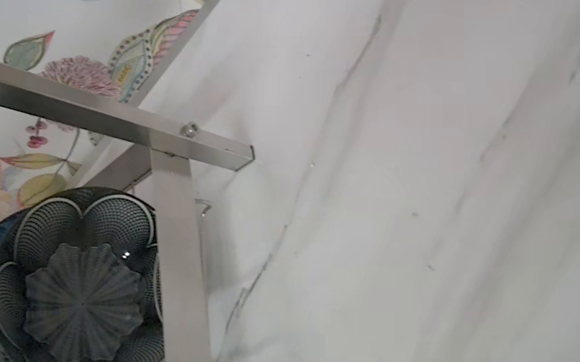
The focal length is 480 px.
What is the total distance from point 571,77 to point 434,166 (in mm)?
68

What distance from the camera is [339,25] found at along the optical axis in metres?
0.302

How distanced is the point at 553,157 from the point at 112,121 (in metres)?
0.211

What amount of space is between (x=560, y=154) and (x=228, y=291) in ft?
0.680

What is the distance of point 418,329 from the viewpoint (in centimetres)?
23.4

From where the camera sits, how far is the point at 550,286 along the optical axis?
7.95 inches

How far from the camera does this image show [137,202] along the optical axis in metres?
0.302

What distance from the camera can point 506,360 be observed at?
0.681ft

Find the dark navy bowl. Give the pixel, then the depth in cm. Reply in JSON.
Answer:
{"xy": [83, 304], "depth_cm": 29.9}

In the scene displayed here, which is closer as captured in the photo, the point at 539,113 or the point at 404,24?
the point at 539,113

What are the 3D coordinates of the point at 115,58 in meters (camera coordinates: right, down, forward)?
(-0.175, -0.115, 0.469)

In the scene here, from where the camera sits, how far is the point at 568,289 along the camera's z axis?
198 mm

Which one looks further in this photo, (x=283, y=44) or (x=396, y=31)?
(x=283, y=44)

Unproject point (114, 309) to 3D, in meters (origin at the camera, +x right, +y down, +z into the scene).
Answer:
(-0.114, 0.077, 0.307)

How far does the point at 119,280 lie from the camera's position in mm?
316

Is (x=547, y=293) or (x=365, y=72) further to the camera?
(x=365, y=72)

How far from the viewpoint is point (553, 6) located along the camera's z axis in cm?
22.1

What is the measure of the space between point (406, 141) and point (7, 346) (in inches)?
9.25
